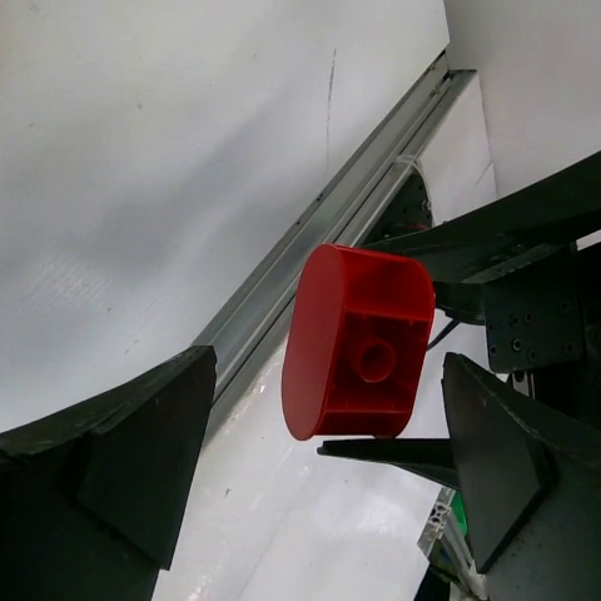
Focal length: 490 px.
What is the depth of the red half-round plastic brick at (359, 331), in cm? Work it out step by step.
True size ≈ 5.8 cm
Endpoints: (340, 434), (375, 252)
Size in the image = √((375 - 340)² + (434 - 252)²) = 185 px
Distance = focal length · true size / size in the image = 490 · 5.8 / 185 = 15.4 cm
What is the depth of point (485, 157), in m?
0.689
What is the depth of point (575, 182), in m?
0.152
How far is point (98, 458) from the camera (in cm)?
8.1
